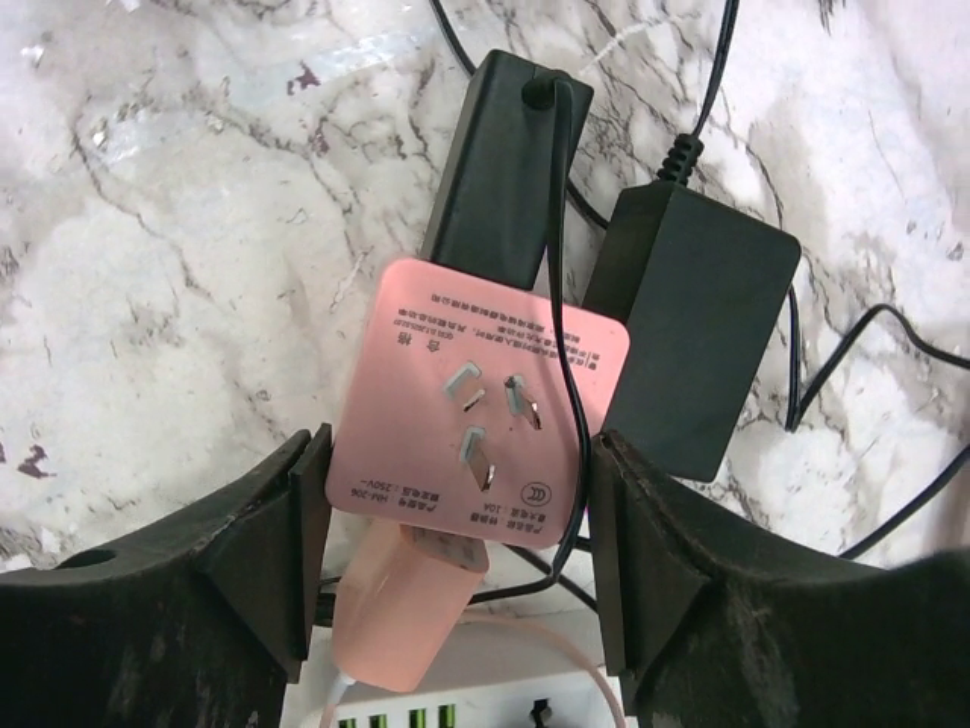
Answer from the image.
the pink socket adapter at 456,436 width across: 5 centimetres.
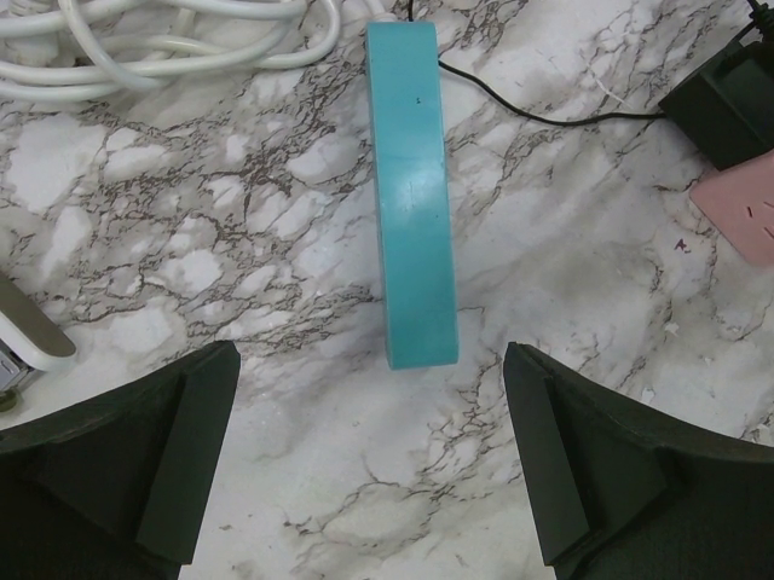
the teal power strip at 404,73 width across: 3 centimetres.
